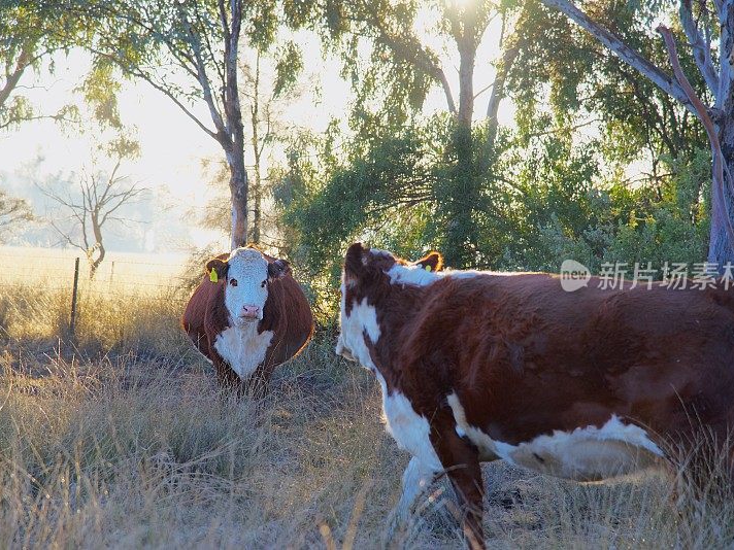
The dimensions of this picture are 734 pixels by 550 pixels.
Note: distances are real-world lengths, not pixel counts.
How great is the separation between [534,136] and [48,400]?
9785mm

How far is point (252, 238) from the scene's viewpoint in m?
18.4

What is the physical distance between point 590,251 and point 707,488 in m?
5.90

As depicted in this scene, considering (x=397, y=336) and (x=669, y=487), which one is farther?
(x=397, y=336)

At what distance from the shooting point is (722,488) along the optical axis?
4.09 meters

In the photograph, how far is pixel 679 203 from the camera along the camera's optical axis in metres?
9.83

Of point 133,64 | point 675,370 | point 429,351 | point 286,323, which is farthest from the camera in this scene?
point 133,64

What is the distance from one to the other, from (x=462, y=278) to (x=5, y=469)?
9.16 ft

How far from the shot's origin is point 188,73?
1581cm

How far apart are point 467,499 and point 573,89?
12132 mm

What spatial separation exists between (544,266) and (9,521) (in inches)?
303

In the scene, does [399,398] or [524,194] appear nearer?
[399,398]

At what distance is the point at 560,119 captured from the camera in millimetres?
16200

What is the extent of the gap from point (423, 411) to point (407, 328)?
1.70 feet

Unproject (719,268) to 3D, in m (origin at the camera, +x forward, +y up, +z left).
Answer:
(8.02, 0.06, -3.12)

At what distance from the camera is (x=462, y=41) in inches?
729

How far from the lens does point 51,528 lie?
4250mm

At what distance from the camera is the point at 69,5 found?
15.8 metres

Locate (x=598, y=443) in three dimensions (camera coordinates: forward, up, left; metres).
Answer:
(4.24, -0.79, -1.08)

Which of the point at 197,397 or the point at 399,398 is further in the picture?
the point at 197,397

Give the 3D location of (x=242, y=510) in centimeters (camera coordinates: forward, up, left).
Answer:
(488, -126, 67)

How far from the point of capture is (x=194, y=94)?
15.5 m

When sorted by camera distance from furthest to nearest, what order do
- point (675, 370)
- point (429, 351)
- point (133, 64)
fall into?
point (133, 64) > point (429, 351) > point (675, 370)
